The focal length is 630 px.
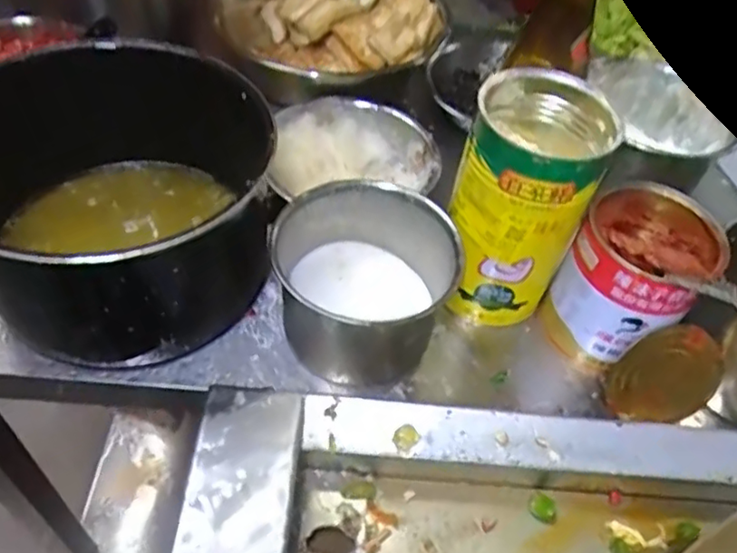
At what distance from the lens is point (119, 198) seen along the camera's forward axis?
573 millimetres

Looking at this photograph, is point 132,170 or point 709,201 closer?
point 132,170

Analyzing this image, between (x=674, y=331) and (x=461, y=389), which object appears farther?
(x=461, y=389)

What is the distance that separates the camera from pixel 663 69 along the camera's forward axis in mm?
600

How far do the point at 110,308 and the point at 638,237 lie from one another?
39.1 cm

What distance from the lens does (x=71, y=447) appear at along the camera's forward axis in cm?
112.2

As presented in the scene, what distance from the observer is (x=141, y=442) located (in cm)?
111.1

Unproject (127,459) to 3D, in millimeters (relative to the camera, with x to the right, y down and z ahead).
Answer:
(-422, 319, 1099)

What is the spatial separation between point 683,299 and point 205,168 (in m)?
0.42

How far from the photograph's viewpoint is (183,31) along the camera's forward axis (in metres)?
0.74

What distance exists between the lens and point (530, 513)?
1.565 feet

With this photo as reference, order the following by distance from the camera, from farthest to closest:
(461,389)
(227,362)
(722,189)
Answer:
(722,189), (461,389), (227,362)

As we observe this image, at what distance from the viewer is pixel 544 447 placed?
469 mm

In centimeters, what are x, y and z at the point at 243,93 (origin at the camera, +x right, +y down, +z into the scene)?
(-9.4, -13.8, 47.3)

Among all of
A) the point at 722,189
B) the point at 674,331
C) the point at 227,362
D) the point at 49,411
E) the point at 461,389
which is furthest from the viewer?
the point at 49,411

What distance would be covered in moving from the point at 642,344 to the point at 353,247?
9.22 inches

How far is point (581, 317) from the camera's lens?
1.573ft

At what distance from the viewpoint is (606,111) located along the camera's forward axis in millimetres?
429

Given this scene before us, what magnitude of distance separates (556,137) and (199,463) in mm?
350

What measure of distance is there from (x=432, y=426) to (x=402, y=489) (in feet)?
0.19

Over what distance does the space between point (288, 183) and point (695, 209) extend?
0.33 m

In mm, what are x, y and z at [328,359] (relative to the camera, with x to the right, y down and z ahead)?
(-31, 64, 482)

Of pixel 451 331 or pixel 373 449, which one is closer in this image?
pixel 373 449
